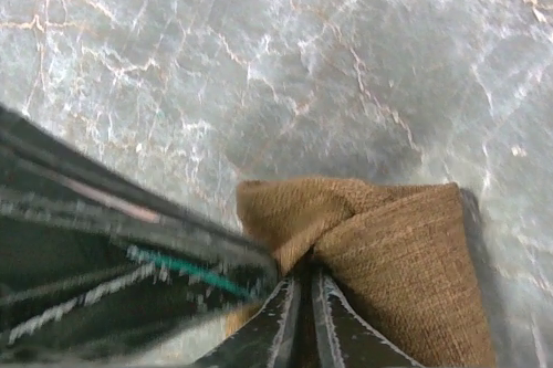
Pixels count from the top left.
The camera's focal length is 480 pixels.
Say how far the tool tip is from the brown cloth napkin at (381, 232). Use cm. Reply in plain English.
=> Right now, the brown cloth napkin at (381, 232) is 3.2 cm from the gripper tips.
